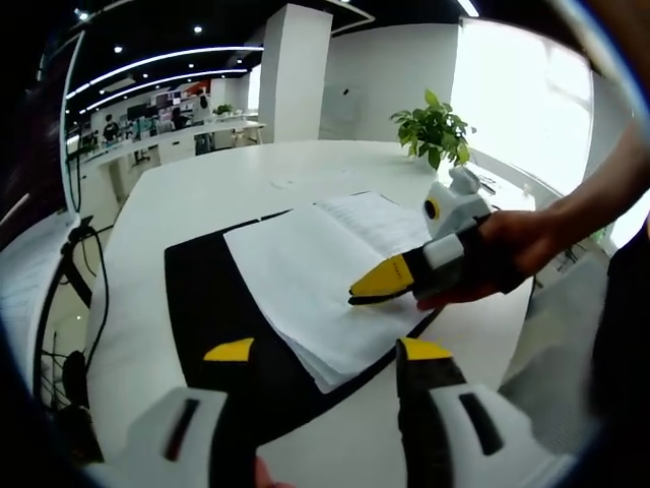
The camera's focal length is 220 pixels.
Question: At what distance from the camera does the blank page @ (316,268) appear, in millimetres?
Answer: roughly 286 mm

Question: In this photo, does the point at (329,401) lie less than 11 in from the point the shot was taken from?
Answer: yes

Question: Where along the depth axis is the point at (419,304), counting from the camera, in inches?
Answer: roughly 8.1 in

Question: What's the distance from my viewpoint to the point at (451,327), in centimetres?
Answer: roughly 22.2 cm

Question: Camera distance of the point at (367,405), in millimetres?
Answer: roughly 152 mm

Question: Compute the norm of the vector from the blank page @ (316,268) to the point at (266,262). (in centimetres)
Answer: roughly 7.0 cm

